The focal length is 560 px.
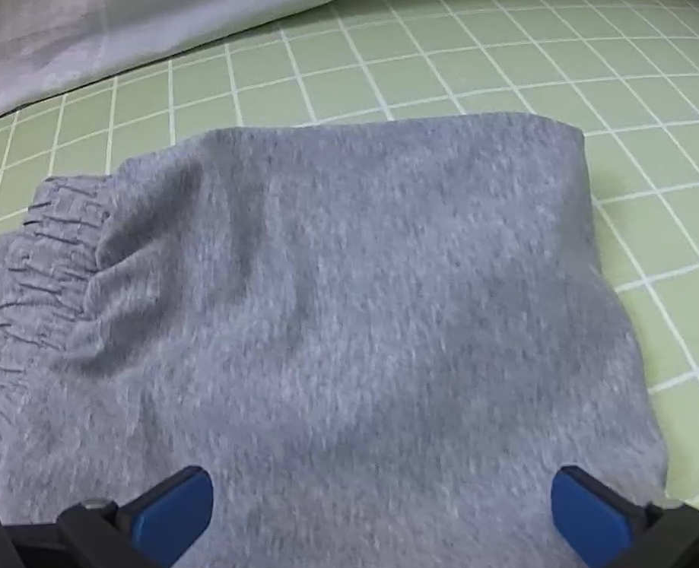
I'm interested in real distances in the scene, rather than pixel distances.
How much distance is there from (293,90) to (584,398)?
0.747 feet

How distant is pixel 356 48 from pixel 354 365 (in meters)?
0.22

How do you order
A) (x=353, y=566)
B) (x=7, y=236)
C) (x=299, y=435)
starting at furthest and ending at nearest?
(x=7, y=236), (x=299, y=435), (x=353, y=566)

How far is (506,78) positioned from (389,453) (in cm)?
23.2

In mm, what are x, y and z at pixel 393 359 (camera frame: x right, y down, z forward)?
(15, 26, 197)

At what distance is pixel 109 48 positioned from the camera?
0.34 metres

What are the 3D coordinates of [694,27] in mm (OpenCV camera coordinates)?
(267, -211, 355)

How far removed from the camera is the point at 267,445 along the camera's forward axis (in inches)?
7.35

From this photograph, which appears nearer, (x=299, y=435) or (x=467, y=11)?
(x=299, y=435)

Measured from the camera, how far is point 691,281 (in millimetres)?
222

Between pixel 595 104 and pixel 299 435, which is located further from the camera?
pixel 595 104

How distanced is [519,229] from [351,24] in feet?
0.72

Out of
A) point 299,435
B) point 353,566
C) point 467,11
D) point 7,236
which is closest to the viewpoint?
point 353,566

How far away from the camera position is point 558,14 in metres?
0.35

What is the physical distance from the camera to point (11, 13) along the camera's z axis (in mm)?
306

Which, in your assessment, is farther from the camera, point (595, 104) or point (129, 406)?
point (595, 104)

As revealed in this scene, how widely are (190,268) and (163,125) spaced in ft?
0.41

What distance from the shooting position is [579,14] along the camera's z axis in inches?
14.03

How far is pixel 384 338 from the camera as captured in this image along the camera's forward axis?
0.661ft

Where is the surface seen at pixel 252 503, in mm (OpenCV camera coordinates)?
(-33, 72, 175)

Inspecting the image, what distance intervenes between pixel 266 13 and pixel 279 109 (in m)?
0.10

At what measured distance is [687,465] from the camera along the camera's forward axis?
17.7cm

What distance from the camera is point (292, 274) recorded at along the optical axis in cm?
21.8
